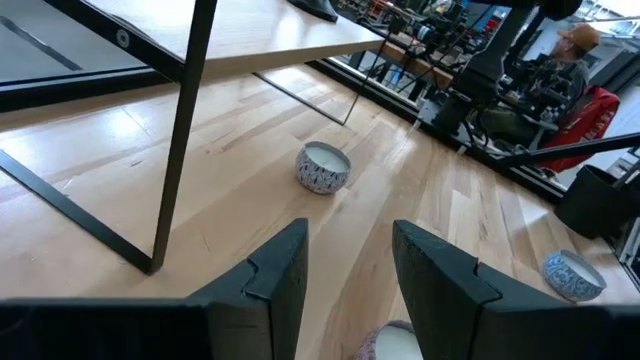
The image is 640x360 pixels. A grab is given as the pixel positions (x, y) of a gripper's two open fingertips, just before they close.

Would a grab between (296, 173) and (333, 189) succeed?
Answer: No

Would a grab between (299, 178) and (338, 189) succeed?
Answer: No

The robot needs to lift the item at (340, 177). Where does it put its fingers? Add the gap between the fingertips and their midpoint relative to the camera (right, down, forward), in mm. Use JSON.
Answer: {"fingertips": [[283, 165], [347, 197]], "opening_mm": 81, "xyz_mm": [-8, -2, 364]}

